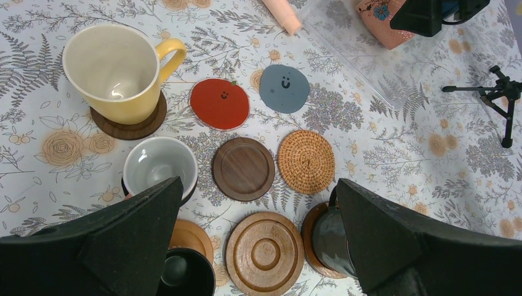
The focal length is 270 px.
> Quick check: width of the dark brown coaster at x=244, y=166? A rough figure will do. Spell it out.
Three inches.
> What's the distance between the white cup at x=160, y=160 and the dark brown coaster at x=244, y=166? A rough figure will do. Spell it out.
Four inches.
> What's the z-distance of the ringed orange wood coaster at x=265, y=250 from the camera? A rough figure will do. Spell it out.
Fourteen inches.
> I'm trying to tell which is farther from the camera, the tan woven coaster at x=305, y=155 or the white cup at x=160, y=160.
The tan woven coaster.
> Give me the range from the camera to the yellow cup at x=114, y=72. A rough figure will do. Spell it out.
Thirteen inches.
